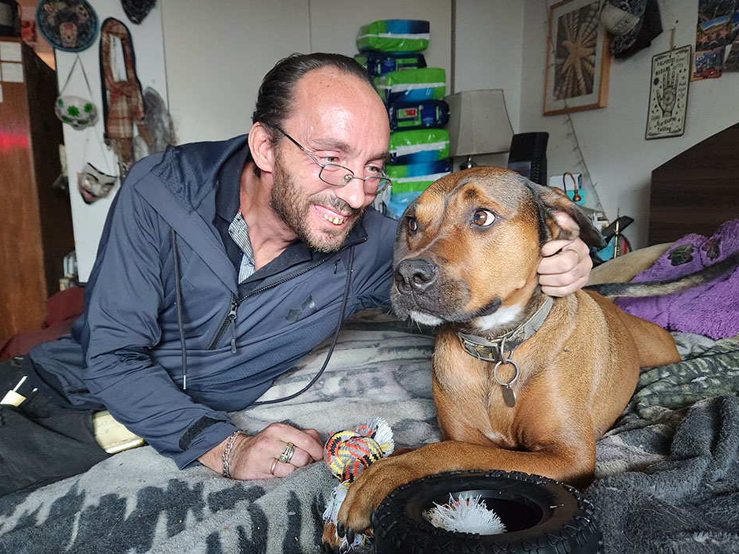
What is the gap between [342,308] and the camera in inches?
85.6

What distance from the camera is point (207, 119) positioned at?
5.52 metres

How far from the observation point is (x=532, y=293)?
1.59 meters

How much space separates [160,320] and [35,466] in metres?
0.58

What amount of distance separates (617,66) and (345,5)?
2.81 metres

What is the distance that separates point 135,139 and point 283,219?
397 cm

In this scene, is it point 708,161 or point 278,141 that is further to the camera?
point 708,161

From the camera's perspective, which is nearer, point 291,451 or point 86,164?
point 291,451

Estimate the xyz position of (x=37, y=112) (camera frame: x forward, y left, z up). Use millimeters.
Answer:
(4565, 2739, 1359)

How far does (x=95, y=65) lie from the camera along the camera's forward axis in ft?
16.5

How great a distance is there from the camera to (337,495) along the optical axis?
1.26m

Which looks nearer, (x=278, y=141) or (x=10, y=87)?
(x=278, y=141)

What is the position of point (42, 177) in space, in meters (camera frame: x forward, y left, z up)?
(4.57, 2.70, 0.82)

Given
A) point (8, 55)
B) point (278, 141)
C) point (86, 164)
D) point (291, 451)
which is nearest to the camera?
point (291, 451)

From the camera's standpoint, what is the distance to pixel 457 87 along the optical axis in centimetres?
625

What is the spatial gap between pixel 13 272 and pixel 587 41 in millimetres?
5216

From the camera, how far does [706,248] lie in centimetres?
284

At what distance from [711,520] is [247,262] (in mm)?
1535

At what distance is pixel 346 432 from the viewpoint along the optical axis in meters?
1.54

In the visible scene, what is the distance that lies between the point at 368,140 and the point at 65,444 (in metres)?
1.35

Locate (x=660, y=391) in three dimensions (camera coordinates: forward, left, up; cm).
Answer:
(194, -102, -40)

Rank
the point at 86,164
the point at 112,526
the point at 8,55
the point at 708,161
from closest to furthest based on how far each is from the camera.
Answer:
the point at 112,526
the point at 708,161
the point at 8,55
the point at 86,164

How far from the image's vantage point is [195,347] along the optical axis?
199 centimetres
